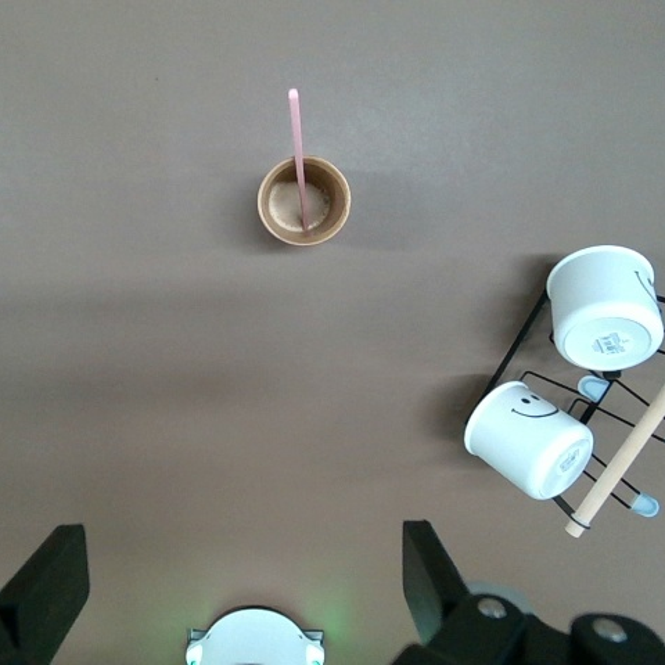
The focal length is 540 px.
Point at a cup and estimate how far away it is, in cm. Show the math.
Pixel: (518, 432)
Edge pixels: (503, 475), (553, 405)
Span in the image = sqrt((553 - 503)**2 + (475 - 405)**2) = 86 px
Actual span ~ 8.4 cm
Depth = focal length * actual span / span in the image = 540 * 8.4 / 86 = 52.7 cm
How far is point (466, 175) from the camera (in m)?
0.587
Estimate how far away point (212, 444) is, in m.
0.668
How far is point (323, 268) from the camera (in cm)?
61.4
